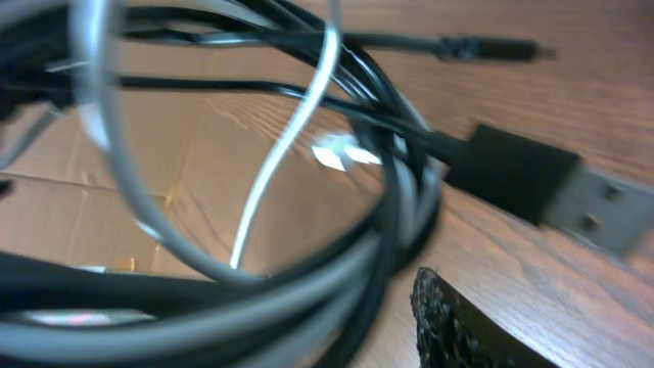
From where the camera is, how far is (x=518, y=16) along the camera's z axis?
0.812 ft

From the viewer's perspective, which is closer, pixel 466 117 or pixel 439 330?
pixel 439 330

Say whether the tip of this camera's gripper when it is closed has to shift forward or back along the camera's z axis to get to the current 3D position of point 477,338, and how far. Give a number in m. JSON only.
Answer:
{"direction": "back", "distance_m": 0.036}

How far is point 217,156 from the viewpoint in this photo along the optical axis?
65.0 cm

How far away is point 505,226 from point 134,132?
76.1 cm

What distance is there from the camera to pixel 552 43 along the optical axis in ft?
0.741

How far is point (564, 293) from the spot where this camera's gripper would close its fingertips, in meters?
0.177

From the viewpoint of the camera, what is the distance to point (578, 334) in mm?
186

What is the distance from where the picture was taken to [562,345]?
191 millimetres

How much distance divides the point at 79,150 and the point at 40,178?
0.295ft

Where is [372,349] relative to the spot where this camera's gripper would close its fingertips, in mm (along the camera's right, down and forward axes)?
(43, 112, 196)

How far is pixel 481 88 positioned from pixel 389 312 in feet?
0.654

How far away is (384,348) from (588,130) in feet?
0.724

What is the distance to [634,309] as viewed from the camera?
0.172m

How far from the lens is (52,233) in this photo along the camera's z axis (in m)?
0.720

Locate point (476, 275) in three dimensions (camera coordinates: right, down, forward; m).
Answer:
(0.109, 0.066, 0.235)

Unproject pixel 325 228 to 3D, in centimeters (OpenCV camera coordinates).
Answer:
(0.2, 5.1, 36.9)

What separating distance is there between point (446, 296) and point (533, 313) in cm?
17.5

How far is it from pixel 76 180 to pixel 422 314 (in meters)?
0.837

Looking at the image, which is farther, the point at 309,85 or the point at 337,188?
the point at 309,85

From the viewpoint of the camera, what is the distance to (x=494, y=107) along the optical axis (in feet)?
0.816

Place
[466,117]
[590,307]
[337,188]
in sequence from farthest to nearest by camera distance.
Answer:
[337,188] → [466,117] → [590,307]

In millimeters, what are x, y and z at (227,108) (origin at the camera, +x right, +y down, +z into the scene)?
(-192, -146, 660)

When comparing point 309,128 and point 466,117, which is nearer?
point 466,117

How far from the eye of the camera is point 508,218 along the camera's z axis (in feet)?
0.743

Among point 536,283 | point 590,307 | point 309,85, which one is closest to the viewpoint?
point 590,307

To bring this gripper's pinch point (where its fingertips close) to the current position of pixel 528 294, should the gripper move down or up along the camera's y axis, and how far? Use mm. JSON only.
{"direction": "down", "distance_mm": 37}
